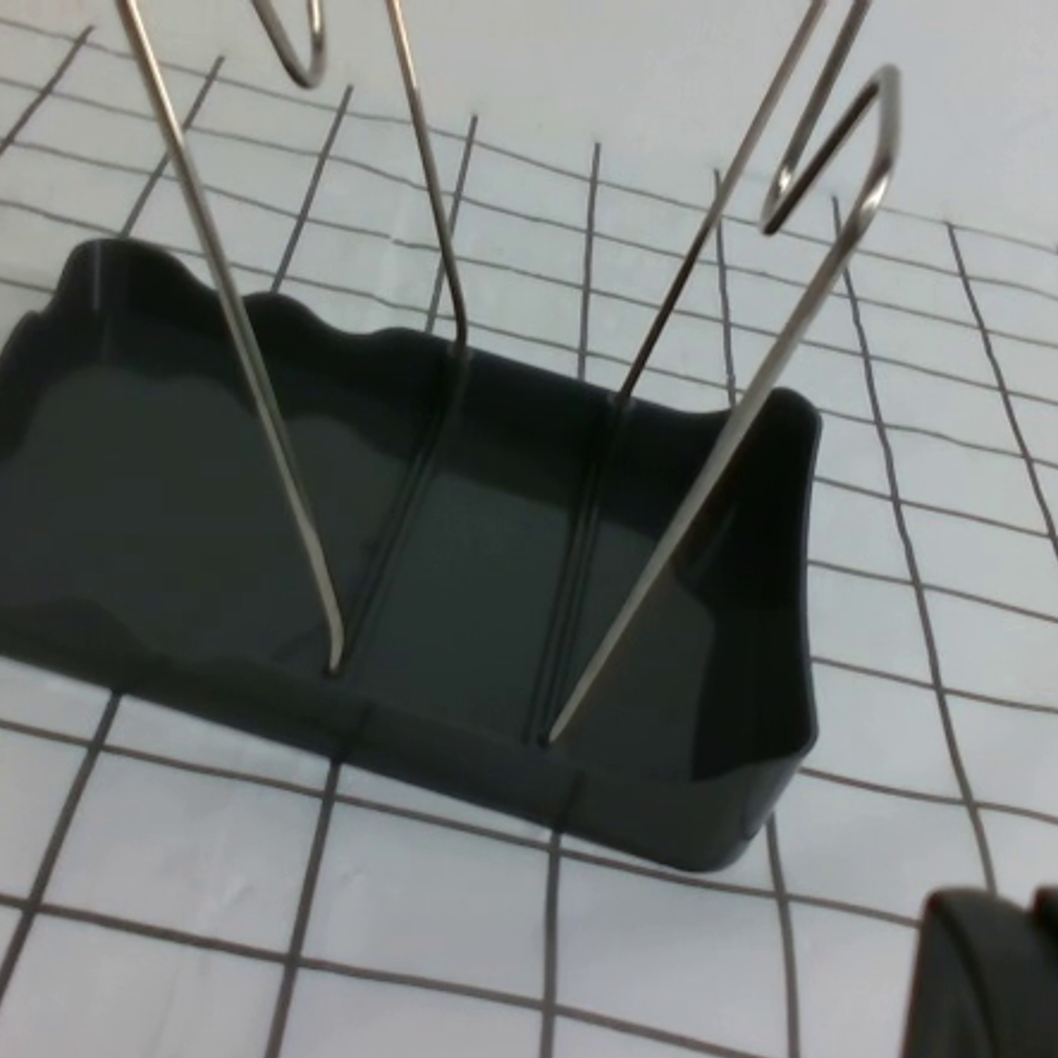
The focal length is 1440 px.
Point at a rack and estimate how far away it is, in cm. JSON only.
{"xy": [161, 476], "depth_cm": 36.6}
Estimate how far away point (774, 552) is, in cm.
38.0
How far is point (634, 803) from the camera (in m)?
0.300
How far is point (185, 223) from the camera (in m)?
0.460
